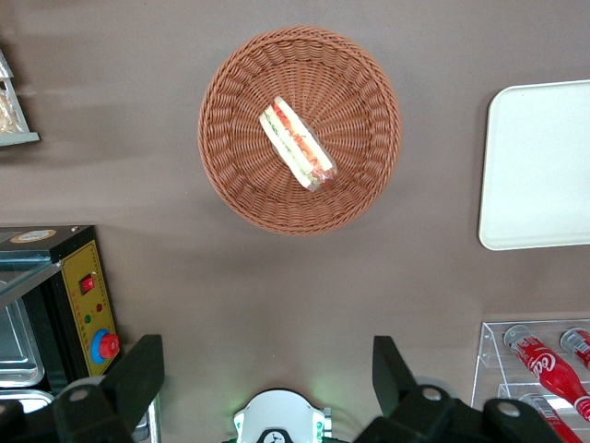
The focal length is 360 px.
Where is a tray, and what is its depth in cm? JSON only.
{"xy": [536, 194], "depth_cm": 59.0}
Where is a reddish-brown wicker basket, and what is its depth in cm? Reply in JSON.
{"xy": [333, 83], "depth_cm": 52.8}
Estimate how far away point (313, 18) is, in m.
0.515
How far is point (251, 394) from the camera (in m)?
0.734
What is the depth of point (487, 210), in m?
0.599
